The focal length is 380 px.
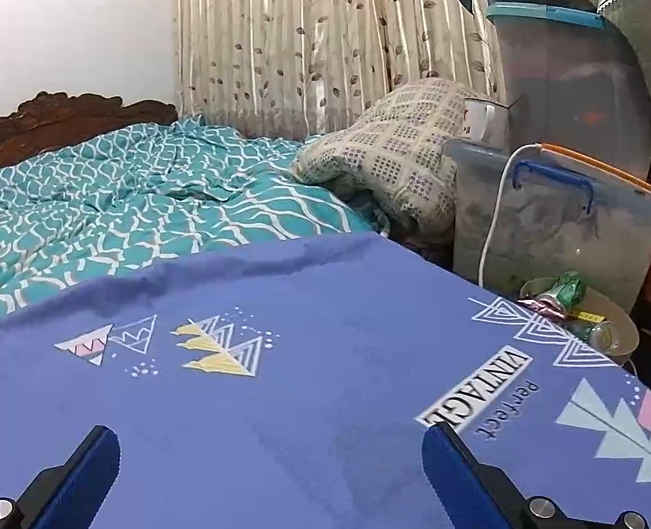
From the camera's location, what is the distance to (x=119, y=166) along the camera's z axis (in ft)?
5.482

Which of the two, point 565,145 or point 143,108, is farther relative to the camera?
point 143,108

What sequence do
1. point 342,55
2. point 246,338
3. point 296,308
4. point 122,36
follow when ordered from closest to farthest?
point 246,338, point 296,308, point 342,55, point 122,36

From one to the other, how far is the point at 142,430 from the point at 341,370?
0.636ft

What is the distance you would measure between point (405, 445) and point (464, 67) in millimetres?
1334

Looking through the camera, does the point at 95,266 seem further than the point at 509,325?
Yes

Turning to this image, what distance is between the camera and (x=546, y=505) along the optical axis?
0.063 m

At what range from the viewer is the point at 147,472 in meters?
0.232

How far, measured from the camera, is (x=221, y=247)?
650 mm

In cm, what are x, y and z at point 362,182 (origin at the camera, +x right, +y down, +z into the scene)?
(8.3, -18.0, 81.9)

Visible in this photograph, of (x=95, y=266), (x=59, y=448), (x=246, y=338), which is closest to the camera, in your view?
(x=59, y=448)

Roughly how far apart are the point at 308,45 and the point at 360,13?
31.1 centimetres

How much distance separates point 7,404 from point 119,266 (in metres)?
0.350

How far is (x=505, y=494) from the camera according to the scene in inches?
2.79

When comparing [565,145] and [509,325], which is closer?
[509,325]

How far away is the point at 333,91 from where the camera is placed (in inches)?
62.52

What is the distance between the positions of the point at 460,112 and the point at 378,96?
2.078 feet

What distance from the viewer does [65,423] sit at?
10.64 inches

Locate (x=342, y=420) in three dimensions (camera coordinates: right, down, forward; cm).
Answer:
(1.6, 12.7, 29.5)

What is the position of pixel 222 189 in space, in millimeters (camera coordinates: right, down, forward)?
(-309, -238, 1135)

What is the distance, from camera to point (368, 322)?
440mm

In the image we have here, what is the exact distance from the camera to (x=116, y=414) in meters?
0.288

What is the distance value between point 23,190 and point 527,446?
1956 mm
